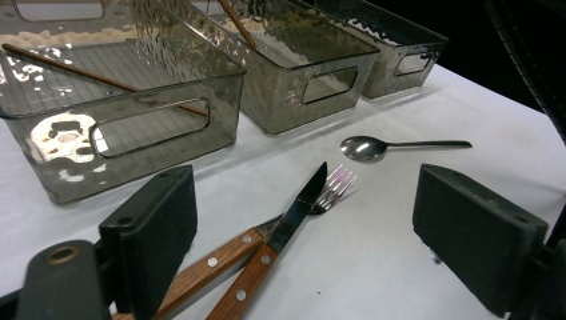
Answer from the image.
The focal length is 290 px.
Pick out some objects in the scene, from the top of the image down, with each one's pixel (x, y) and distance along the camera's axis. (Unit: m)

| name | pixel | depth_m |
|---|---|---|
| gray transparent plastic bin | [409, 54] | 0.375 |
| gray transparent plastic bin | [303, 68] | 0.260 |
| brown wooden chopstick | [74, 70] | 0.314 |
| gray transparent plastic bin | [83, 138] | 0.176 |
| silver metal spoon | [355, 147] | 0.311 |

